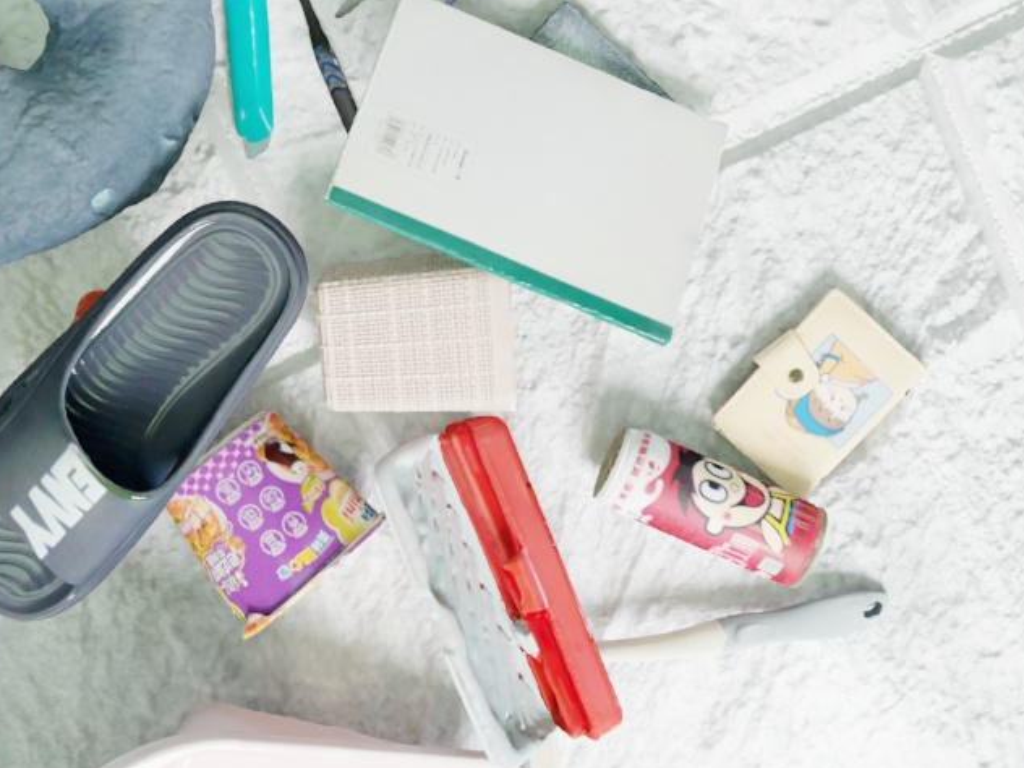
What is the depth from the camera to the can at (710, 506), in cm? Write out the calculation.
Opposite edges: (605, 458), (817, 552)
Physical size across the line of sight ≈ 14.0 cm
Size in pixels = √((817 − 605)² + (552 − 458)²) = 232 px
Focal length ≈ 1490 px
Depth = focal length × physical size / size in pixels = 1490 × 14.0 / 232 = 89.9 cm
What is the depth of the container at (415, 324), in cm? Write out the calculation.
Opposite edges: (319, 333), (515, 333)
Physical size across the line of sight ≈ 11.5 cm
Size in pixels = 515 − 319 = 196 px
Depth = focal length × physical size / size in pixels = 1490 × 11.5 / 196 = 87.4 cm
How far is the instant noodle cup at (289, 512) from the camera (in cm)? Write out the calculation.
Opposite edges: (244, 637), (381, 514)
Physical size across the line of sight ≈ 10.9 cm
Size in pixels = √((381 − 244)² + (637 − 514)²) = 184 px
Depth = focal length × physical size / size in pixels = 1490 × 10.9 / 184 = 88.3 cm
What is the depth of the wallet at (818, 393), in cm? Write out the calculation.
Opposite edges: (880, 325), (749, 460)
Physical size across the line of sight ≈ 11.6 cm
Size in pixels = √((880 − 749)² + (460 − 325)²) = 188 px
Depth = focal length × physical size / size in pixels = 1490 × 11.6 / 188 = 91.9 cm
